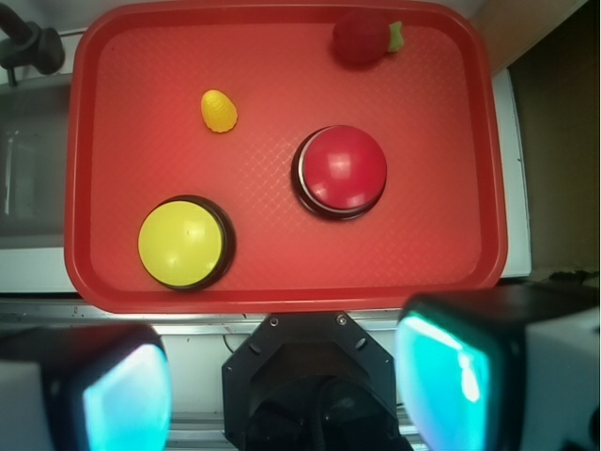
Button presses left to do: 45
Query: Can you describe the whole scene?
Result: A red tray with raised edges holds a yellow push button, a red push button, a small yellow egg-shaped object and a soft-looking red object with a green end. Dark gripper parts with glowing blue-green faces reach in from the bottom of the view. A grey sink-like basin is partly visible on the left.
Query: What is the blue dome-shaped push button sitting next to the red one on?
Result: No blue button; it's yellow, on a tray.
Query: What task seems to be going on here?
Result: Possibly pressing buttons or picking up objects.
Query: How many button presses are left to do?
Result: There are 45 button presses left to do.
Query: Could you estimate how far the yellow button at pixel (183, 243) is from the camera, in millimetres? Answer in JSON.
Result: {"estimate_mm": 251}
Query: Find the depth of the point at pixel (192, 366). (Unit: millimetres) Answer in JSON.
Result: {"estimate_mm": 283}
